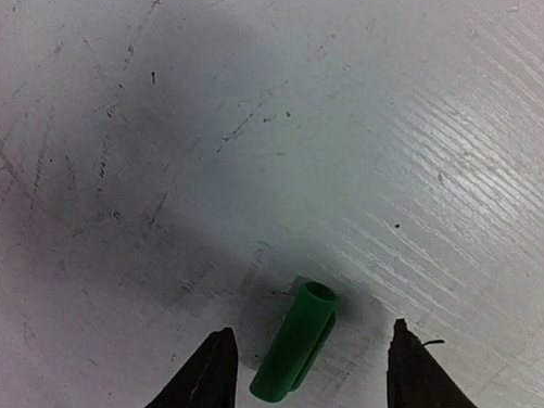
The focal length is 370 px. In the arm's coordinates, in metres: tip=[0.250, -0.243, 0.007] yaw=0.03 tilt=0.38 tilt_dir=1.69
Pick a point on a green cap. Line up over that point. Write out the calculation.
Green cap: pixel (308, 323)
Where the gripper would land: (317, 340)
Gap right in the picture ≈ -0.002 m
Gap up in the picture ≈ 0.006 m
Picture right, in the arm's axes = (cos(yaw), sin(yaw)) = (cos(0.03), sin(0.03)) = (1.000, 0.030)
Picture up, in the arm's axes = (-sin(yaw), cos(yaw)) = (-0.030, 1.000)
Move = gap right × picture right + gap up × picture up = -0.002 × (1.000, 0.030) + 0.006 × (-0.030, 1.000) = (-0.002, 0.006) m
New position = tip + move = (0.250, -0.243) + (-0.002, 0.006) = (0.248, -0.237) m
Length of the move = √((-0.002)² + 0.006²) = 0.006 m
Lined up before the move (within 0.02 m)? 0.006 < 0.02, so yes
